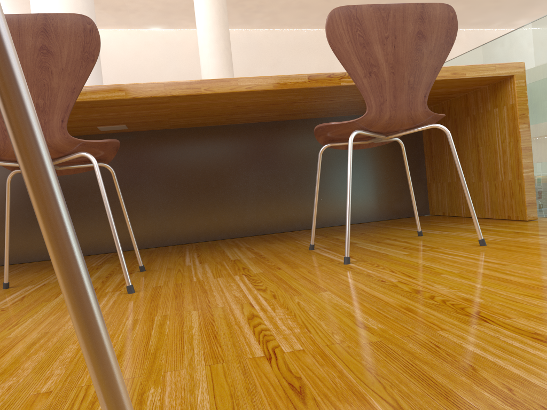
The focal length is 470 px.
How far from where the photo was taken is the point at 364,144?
5.37 feet

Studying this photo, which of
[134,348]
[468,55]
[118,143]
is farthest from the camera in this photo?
[468,55]

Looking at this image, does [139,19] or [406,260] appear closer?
[406,260]

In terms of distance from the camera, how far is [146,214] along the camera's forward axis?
225 centimetres

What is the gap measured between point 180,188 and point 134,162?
0.24 metres

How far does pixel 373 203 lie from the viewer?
2465 mm

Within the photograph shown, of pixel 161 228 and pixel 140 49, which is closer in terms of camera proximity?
pixel 161 228

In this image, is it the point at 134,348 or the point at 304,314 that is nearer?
the point at 134,348

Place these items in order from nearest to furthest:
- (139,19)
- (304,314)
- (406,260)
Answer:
(304,314)
(406,260)
(139,19)

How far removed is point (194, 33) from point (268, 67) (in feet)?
4.33

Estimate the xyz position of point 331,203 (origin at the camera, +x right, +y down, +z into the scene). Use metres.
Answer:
(0.30, -0.01, 2.42)

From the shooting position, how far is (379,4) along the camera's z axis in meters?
1.27

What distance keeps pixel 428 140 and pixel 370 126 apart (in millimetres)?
1241

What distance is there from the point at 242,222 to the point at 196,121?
541mm

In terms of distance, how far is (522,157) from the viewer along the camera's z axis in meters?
1.81

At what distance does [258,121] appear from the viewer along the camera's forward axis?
2315mm

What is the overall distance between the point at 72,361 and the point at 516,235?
1.33 m

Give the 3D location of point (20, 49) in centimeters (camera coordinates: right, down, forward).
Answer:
(-59, -37, 111)

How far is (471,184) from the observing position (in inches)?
84.1

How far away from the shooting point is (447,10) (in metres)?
1.33

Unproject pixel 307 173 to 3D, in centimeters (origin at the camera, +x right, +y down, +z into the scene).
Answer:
(17, -16, 240)

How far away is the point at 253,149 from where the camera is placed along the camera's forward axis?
7.69ft

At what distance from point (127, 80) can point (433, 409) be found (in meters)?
7.85
